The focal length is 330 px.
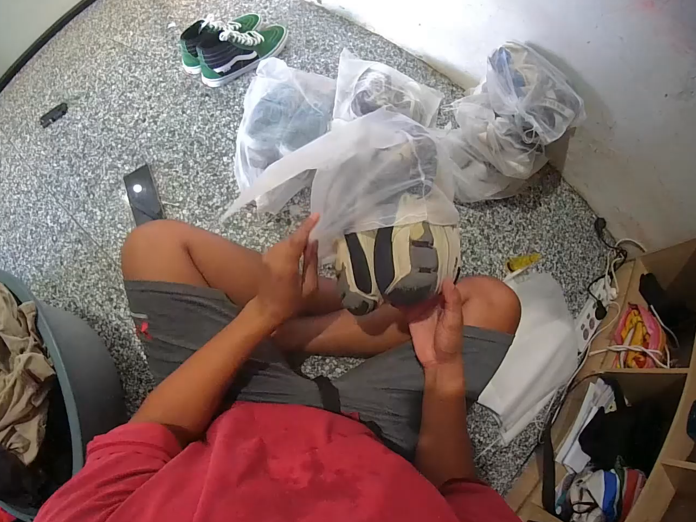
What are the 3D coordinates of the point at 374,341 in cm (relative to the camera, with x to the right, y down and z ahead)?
(5.0, 14.4, 58.6)

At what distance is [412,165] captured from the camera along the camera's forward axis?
0.38 metres

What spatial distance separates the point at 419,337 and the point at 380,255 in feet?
0.44

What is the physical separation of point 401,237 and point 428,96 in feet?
1.85

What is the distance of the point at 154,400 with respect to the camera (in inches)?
13.94

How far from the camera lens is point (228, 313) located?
493mm

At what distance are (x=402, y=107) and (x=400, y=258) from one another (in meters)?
0.46

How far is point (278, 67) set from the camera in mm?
725

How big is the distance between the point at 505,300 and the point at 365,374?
276 mm

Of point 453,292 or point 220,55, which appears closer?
point 453,292

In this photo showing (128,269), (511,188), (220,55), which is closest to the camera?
(128,269)

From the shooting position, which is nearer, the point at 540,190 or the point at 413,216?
the point at 413,216

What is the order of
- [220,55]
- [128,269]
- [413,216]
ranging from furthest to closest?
[220,55]
[128,269]
[413,216]

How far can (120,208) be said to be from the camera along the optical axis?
25.78 inches

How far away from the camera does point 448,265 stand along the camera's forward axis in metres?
0.38

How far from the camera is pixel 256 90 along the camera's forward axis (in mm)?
695

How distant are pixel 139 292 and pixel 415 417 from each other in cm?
48.5

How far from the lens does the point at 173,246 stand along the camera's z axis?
46.5 cm

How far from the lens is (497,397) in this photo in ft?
2.15

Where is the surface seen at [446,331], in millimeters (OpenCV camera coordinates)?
(124, 85, 394)

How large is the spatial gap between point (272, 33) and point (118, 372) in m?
0.97

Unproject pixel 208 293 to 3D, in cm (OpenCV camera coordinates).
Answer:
(-21.5, 5.0, 48.2)
